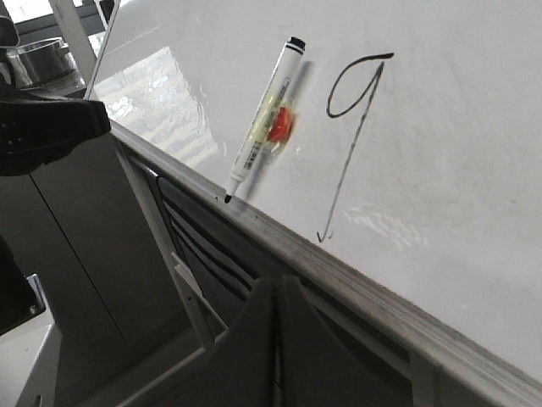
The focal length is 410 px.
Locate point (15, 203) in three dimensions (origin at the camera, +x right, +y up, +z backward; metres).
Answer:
(-0.595, -0.021, -0.963)

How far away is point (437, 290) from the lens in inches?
8.39

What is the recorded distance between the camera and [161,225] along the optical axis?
0.947 metres

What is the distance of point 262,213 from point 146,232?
0.895 meters

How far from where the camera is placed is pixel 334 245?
269mm

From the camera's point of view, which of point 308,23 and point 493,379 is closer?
point 493,379

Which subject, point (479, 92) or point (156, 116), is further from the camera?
point (156, 116)

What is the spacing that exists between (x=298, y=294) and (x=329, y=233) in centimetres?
17.7

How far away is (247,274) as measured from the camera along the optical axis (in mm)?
442

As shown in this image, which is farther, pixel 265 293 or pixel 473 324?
pixel 473 324

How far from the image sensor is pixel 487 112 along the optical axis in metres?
0.215

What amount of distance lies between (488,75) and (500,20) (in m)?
0.030

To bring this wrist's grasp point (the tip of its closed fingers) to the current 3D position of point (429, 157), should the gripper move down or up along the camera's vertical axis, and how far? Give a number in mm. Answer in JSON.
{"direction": "up", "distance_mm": 53}

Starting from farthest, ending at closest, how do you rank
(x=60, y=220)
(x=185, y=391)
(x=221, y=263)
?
(x=60, y=220)
(x=221, y=263)
(x=185, y=391)

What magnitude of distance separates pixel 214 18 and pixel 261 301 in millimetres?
430

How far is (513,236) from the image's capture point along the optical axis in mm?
193

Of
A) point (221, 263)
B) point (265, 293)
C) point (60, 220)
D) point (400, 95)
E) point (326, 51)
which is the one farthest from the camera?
point (60, 220)

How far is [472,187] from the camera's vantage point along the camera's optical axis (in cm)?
21.2

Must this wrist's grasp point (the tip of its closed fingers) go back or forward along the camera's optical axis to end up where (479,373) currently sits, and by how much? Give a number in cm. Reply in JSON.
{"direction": "forward", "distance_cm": 7.0}

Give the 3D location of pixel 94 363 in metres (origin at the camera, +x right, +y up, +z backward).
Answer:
(-0.516, -0.483, -1.201)

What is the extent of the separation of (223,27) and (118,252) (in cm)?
85.2

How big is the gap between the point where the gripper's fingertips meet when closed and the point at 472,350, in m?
0.126

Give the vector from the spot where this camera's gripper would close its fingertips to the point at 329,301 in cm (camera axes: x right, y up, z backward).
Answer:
(3.7, -4.2, -16.9)

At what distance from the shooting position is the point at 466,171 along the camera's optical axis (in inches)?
8.51

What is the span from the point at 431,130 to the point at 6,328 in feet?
1.499

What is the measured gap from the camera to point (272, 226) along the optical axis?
31.8 cm

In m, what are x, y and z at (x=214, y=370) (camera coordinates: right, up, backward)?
(-0.010, -0.030, -0.071)
